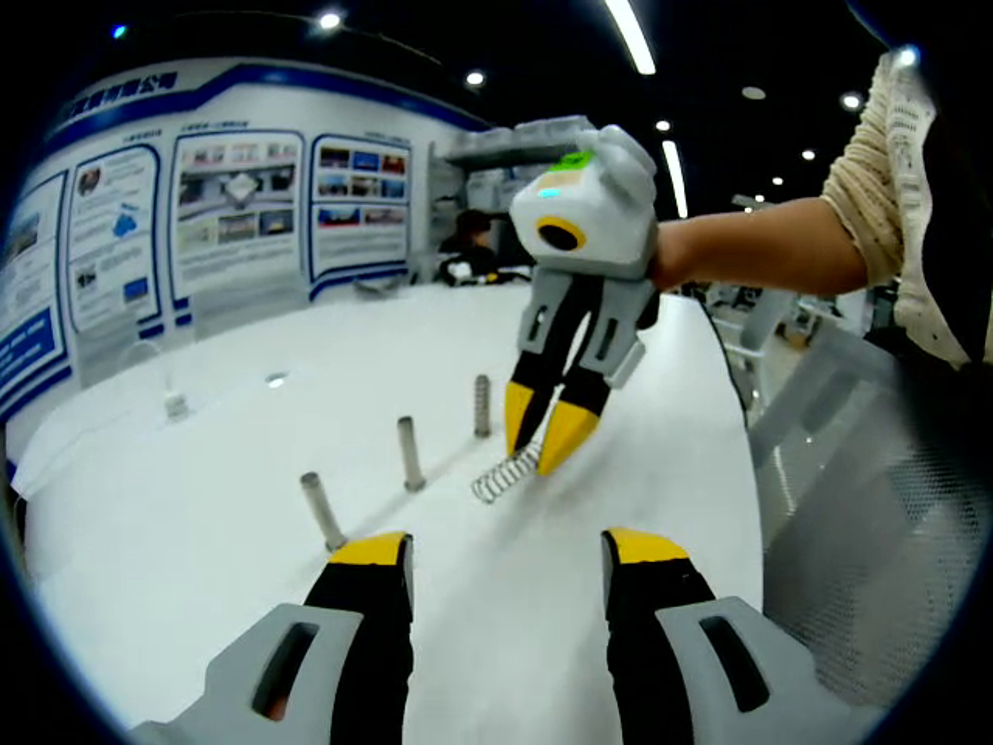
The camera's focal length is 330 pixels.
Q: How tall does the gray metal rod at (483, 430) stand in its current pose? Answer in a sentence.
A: It stands 5.4 cm high.
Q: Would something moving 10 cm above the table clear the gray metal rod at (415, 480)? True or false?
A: true
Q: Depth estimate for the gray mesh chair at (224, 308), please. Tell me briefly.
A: Estimated at 70.7 cm.
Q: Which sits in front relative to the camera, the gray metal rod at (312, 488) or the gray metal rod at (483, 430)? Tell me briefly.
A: Closer: the gray metal rod at (312, 488)
